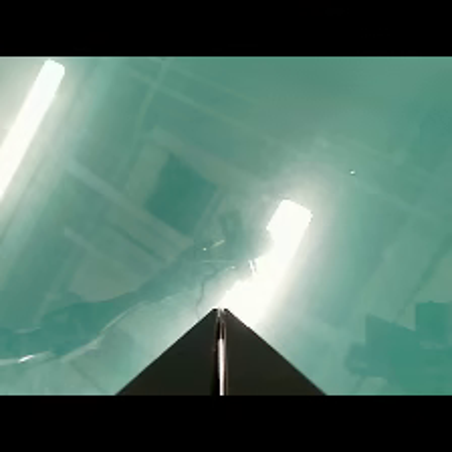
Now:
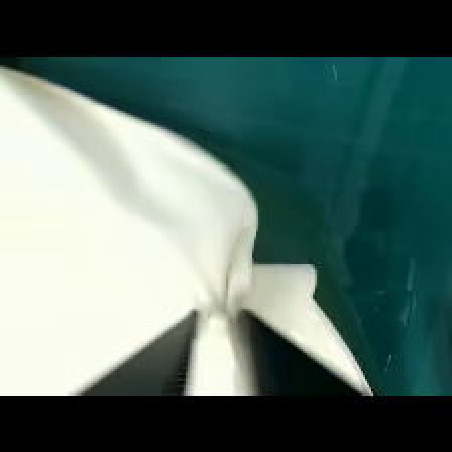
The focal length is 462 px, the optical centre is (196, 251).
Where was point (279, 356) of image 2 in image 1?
on the gripper
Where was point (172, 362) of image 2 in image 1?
on the gripper
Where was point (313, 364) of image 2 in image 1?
on the gripper
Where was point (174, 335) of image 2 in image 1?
on the gripper
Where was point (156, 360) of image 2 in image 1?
on the gripper
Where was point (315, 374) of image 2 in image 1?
on the gripper
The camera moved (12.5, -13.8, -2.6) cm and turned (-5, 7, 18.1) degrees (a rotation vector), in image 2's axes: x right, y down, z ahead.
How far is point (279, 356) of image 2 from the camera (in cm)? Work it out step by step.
In image 1: it moves with the camera, so can't triangulate
Estimated depth ≈ 12.3 cm
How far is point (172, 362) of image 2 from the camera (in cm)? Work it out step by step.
In image 1: it moves with the camera, so can't triangulate
Estimated depth ≈ 12.3 cm
